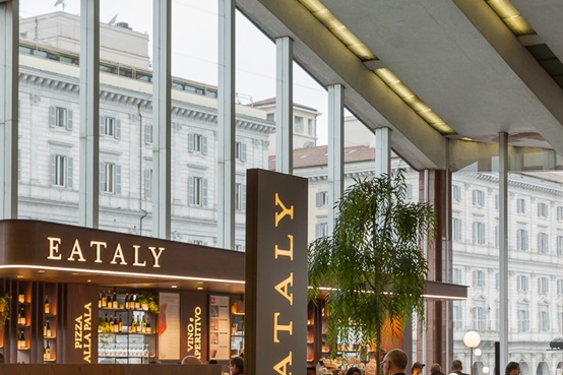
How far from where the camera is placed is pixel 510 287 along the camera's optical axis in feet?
80.2

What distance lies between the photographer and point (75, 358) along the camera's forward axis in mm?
15791

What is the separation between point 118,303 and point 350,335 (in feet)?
13.1

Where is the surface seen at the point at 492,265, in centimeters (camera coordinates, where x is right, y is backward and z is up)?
(430, -2482, -159)

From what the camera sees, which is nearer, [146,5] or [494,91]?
[146,5]

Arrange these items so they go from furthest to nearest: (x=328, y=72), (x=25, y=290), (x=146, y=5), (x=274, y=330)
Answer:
(x=328, y=72) > (x=146, y=5) > (x=25, y=290) > (x=274, y=330)

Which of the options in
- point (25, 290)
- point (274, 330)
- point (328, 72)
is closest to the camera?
point (274, 330)

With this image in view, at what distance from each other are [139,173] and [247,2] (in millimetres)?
4504

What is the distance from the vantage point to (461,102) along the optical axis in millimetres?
24064

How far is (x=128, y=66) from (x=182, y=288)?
3461 millimetres

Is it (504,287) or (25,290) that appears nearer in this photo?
(25,290)

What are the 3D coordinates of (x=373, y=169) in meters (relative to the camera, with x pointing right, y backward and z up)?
(1.84, -24.48, 0.37)

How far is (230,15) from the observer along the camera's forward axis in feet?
67.9

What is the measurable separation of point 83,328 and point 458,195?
11851 millimetres

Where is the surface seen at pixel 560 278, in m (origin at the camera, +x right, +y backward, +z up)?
(5.52, -24.07, -1.81)

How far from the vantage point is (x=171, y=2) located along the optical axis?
19365 millimetres

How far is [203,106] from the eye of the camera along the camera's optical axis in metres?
20.0

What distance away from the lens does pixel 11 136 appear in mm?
16201

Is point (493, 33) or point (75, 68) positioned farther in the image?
point (493, 33)

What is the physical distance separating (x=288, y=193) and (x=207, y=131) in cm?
1307

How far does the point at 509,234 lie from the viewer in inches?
975

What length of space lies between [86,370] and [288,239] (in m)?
1.54

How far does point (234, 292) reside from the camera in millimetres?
18395
